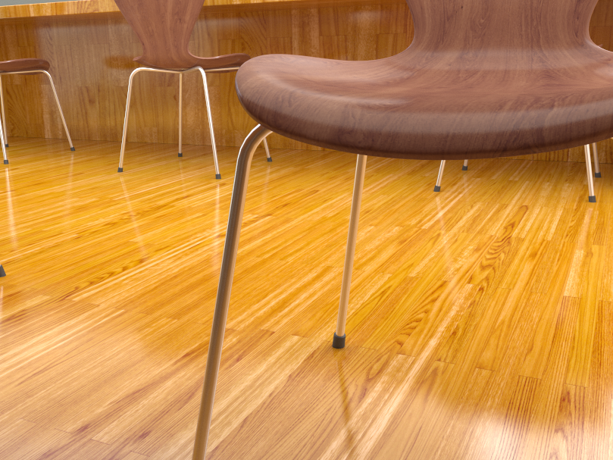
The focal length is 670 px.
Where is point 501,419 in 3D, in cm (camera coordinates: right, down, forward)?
(22, 21, 76)

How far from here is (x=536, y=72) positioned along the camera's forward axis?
69 cm

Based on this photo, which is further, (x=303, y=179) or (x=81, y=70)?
(x=81, y=70)

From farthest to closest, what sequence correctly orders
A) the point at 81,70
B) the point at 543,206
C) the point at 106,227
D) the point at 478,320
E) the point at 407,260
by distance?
the point at 81,70, the point at 543,206, the point at 106,227, the point at 407,260, the point at 478,320

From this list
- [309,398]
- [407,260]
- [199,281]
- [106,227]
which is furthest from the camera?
[106,227]

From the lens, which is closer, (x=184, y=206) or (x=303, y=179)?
(x=184, y=206)

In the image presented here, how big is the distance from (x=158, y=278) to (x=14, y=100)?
259 centimetres

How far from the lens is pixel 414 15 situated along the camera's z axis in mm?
748

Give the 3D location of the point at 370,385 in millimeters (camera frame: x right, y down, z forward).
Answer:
(78, 191, 836)

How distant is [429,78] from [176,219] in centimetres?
106

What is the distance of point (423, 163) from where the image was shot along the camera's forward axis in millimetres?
2384

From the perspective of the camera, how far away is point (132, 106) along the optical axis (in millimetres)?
3084

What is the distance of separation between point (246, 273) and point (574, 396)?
0.63m

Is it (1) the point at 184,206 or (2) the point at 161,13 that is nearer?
(1) the point at 184,206

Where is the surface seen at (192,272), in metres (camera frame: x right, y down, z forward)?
(-0.21, 0.08, 1.27)

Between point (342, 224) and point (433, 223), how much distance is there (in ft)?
0.69

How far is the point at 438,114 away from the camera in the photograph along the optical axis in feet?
1.56

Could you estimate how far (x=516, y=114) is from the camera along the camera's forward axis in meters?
0.45

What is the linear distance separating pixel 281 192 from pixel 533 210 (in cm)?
70

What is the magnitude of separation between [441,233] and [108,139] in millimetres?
2150

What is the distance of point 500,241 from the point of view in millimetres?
1426

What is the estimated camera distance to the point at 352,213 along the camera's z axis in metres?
0.86

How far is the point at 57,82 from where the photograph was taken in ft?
10.6
